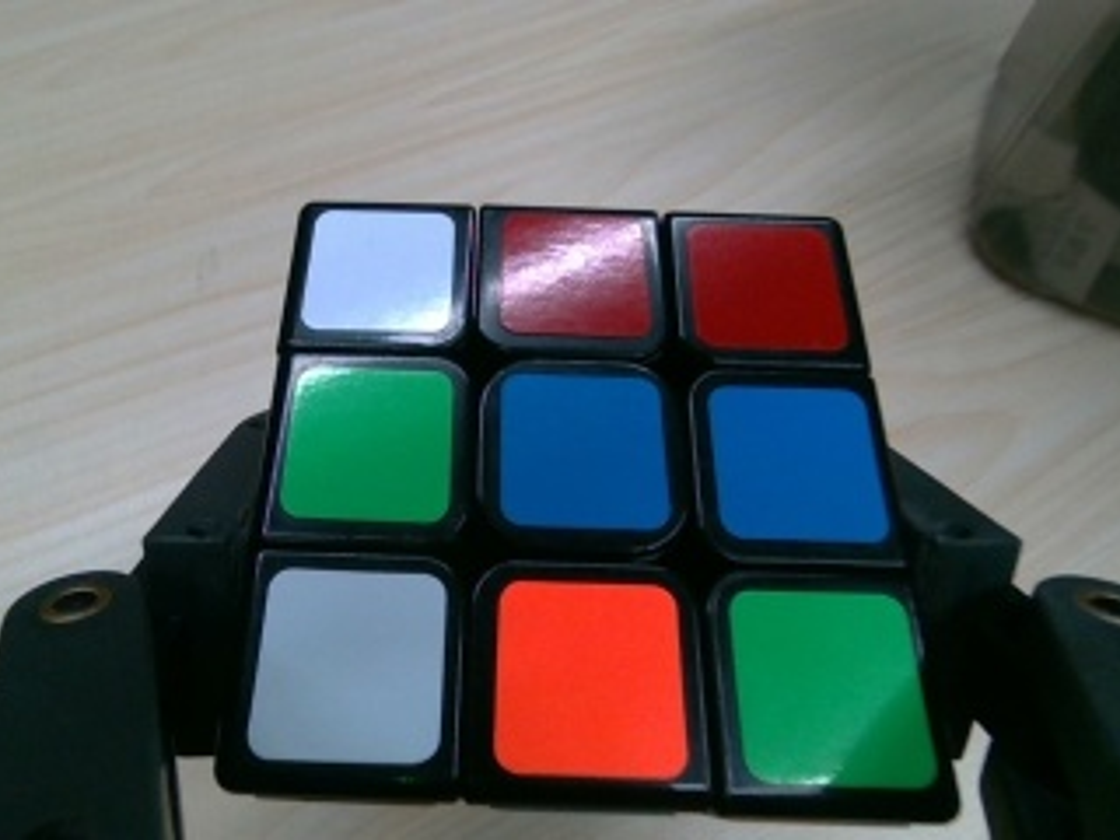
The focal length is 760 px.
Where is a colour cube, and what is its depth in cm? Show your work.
Location: (575, 586)
Opposite edges: (264, 496), (893, 520)
Apparent size = √((893 - 264)² + (520 - 496)²) = 629 px
Physical size ≈ 6.1 cm
Depth = focal length · physical size / apparent size = 760 · 6.1 / 629 = 7.4 cm
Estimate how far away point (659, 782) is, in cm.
6.2
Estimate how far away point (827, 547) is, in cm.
7.1
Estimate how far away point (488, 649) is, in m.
0.07
